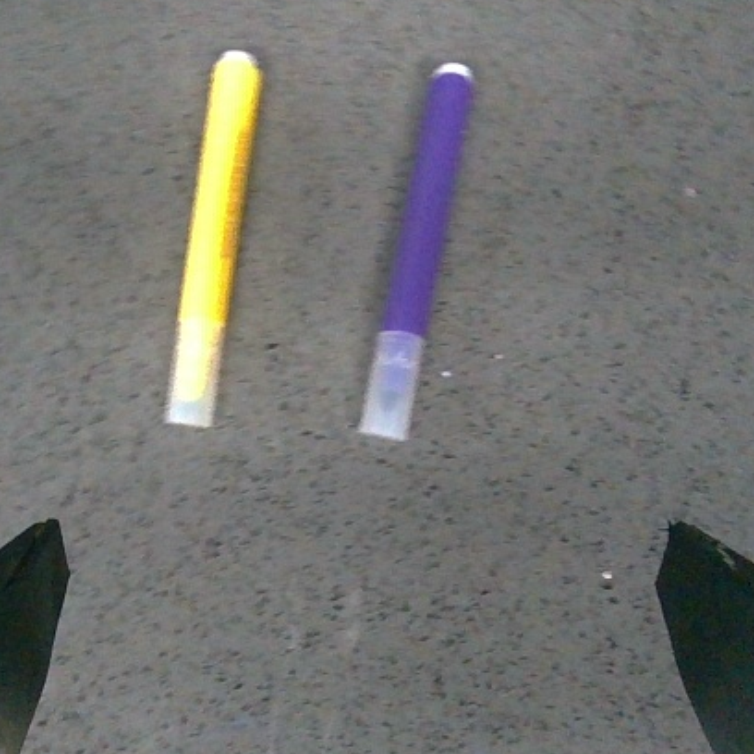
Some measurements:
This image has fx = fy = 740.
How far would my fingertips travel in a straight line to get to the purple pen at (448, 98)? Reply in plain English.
Distance is 7.7 inches.

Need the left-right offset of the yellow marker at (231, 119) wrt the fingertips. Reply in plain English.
1.1 inches to the left.

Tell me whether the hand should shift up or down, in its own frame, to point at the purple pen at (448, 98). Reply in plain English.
Shift up.

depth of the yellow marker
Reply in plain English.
Roughly 9.9 inches.

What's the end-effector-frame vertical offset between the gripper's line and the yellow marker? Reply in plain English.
Around 1.0 inches up, I think.

